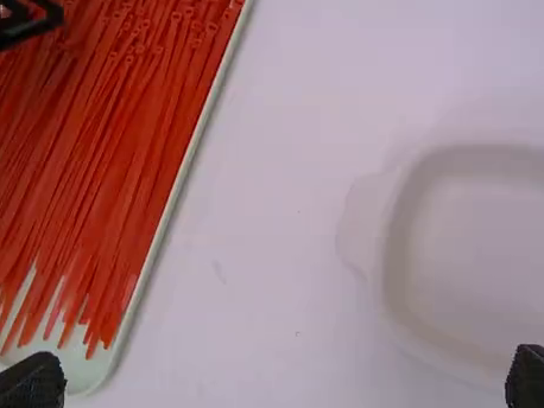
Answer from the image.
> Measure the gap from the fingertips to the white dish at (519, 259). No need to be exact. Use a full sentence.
Right now, the white dish at (519, 259) is 25cm from the gripper tips.
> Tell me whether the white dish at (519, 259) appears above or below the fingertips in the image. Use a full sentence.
In the image, the white dish at (519, 259) is above the fingertips.
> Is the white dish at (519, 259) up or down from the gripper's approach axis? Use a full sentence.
In the gripper frame, pointing straight at the white dish at (519, 259) requires the gripper to move down.
